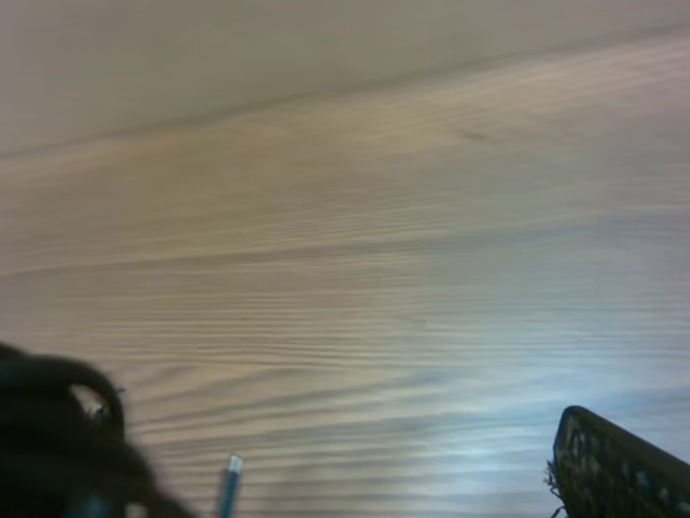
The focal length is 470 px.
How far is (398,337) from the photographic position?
0.30 meters

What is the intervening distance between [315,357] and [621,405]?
0.573 feet

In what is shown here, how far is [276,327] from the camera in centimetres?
32.7

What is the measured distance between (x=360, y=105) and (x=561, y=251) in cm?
21.0

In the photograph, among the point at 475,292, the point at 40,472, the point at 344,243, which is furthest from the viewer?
the point at 344,243

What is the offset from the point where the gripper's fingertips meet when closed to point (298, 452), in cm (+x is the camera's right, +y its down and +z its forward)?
(-2.5, 8.3, 18.7)

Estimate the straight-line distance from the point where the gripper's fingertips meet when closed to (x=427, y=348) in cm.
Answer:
20.1

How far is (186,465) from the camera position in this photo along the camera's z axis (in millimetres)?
300

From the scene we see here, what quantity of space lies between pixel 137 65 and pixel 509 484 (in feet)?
1.44

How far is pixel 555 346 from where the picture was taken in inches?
10.47

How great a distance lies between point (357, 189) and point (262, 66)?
0.15 m

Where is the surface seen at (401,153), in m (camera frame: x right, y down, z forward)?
(0.044, -0.083, 0.366)

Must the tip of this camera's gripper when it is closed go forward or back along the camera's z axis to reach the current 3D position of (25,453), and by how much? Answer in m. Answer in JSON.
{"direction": "back", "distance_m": 0.021}

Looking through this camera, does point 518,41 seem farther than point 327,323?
Yes

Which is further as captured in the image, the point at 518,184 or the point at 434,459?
the point at 518,184

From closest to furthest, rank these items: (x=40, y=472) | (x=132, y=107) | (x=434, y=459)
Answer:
(x=40, y=472) < (x=434, y=459) < (x=132, y=107)

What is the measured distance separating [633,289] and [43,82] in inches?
20.77

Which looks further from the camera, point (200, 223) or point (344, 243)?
point (200, 223)

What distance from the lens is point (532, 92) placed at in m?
0.35

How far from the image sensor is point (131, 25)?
0.38 m

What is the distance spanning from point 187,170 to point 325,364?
0.24m

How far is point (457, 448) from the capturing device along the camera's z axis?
0.26 meters

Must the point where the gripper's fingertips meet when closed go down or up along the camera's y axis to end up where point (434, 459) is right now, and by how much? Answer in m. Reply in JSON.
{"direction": "down", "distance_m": 0.076}

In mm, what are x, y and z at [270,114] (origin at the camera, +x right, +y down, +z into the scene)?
(-70, -137, 438)

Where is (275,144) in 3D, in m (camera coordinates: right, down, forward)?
(-0.063, -0.102, 0.416)

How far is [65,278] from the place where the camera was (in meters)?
0.42

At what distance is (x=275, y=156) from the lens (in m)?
0.41
